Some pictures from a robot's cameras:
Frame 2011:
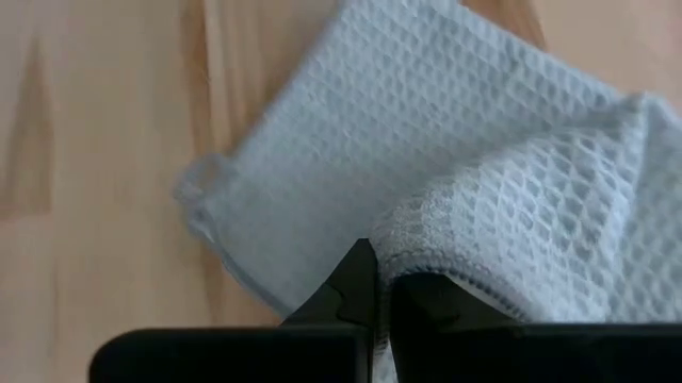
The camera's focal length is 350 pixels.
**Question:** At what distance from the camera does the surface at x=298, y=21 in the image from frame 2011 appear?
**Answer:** 0.192 m from the camera.

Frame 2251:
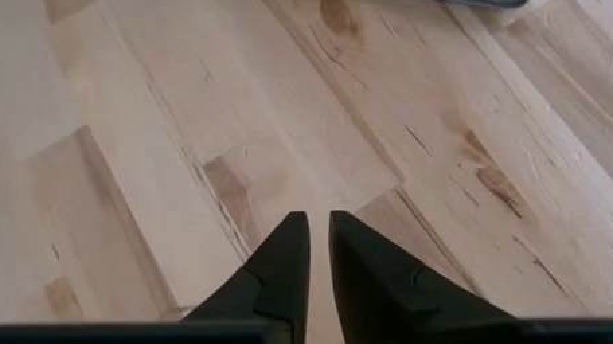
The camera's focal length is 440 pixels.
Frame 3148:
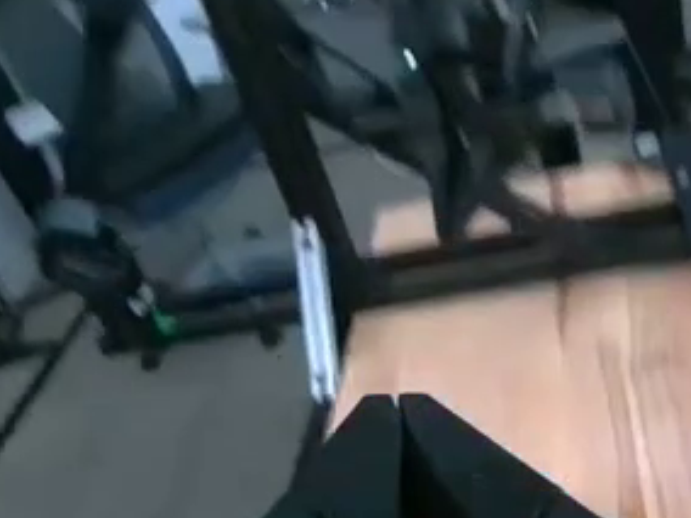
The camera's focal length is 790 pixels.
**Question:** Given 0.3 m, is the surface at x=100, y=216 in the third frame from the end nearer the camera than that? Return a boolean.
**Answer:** True

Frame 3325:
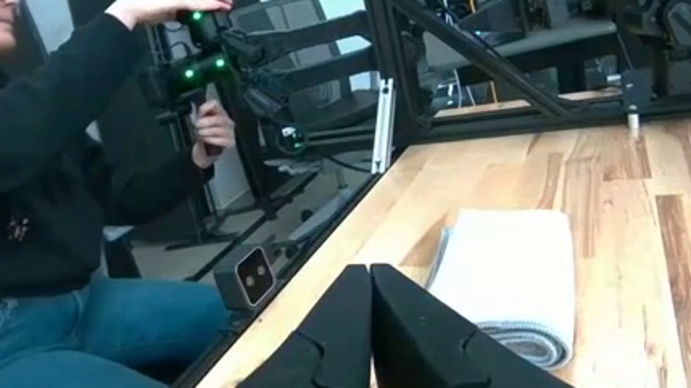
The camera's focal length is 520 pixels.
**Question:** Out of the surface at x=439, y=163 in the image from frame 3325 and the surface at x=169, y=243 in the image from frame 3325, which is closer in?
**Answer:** The surface at x=439, y=163 in the image from frame 3325, it seems.

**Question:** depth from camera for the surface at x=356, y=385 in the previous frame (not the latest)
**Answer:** It's roughly 0.647 m from the lens.

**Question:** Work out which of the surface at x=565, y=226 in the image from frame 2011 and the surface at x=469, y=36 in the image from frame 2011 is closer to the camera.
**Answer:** The surface at x=565, y=226 in the image from frame 2011 is in front.

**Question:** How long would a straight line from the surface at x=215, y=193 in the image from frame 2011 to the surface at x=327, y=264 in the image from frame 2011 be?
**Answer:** About 0.066 m, straight-line.

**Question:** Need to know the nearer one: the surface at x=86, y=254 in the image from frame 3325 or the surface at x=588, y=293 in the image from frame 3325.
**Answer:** Going with the surface at x=588, y=293 in the image from frame 3325.

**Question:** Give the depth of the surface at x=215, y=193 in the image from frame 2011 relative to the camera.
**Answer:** Depth: 0.172 m.

